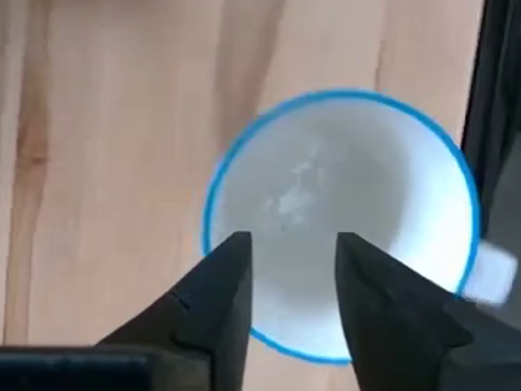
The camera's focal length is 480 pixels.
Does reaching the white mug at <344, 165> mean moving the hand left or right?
right
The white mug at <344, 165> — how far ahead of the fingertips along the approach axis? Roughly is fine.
5 centimetres
